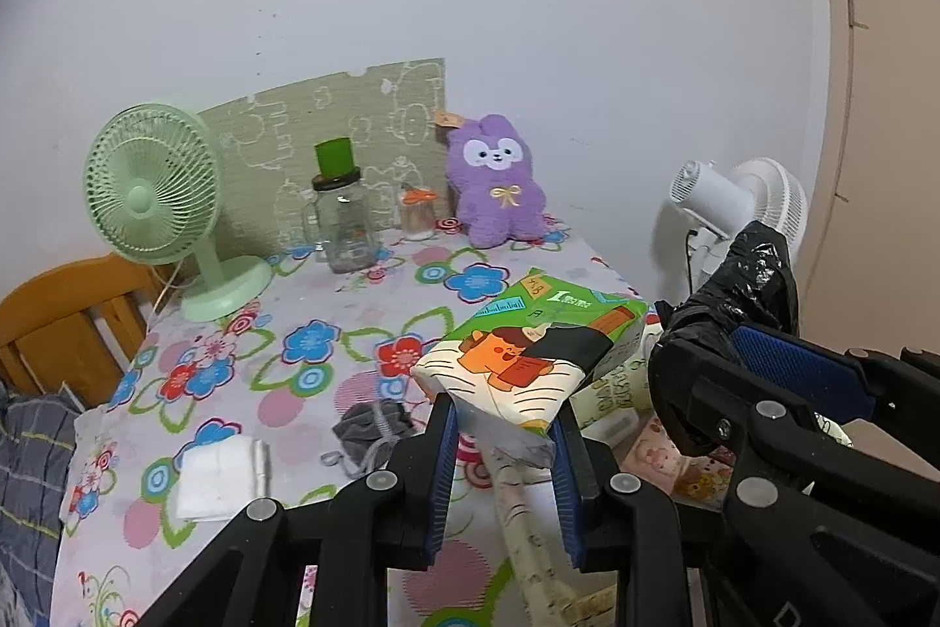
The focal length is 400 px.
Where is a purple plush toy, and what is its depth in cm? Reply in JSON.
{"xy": [489, 160], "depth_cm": 57.0}
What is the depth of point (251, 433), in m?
0.311
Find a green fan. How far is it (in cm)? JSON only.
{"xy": [175, 186], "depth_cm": 33.9}
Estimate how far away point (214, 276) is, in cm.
50.1
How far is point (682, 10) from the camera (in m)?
0.582
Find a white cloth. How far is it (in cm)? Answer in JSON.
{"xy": [225, 474], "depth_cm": 24.5}
